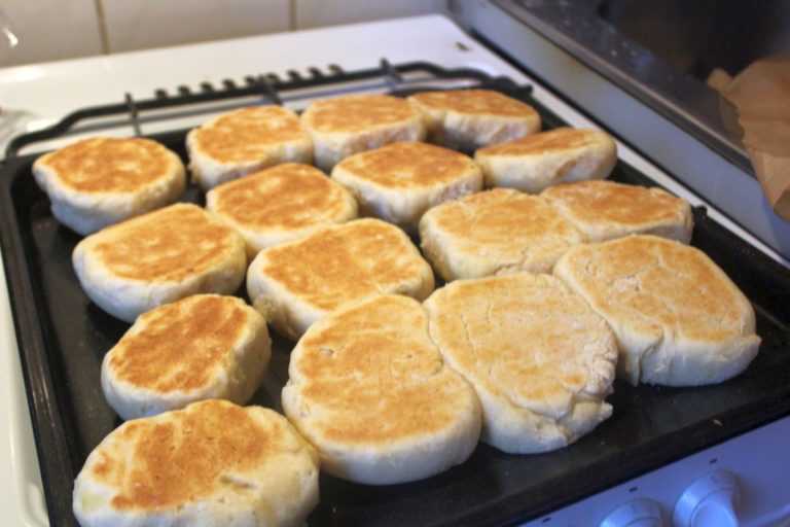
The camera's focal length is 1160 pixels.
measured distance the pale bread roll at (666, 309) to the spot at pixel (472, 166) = 5.7 inches
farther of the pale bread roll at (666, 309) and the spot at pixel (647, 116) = The spot at pixel (647, 116)
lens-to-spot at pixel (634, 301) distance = 20.7 inches
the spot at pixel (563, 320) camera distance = 20.3 inches
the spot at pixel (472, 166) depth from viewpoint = 24.3 inches
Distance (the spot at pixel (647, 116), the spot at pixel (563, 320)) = 8.1 inches
